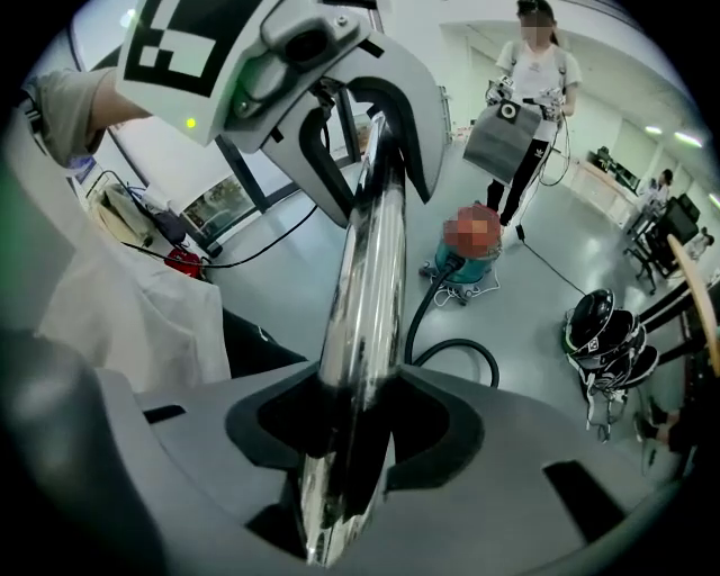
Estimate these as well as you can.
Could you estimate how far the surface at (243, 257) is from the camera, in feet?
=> 5.4 feet
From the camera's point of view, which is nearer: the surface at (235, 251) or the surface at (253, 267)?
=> the surface at (253, 267)
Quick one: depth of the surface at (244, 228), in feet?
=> 6.5 feet
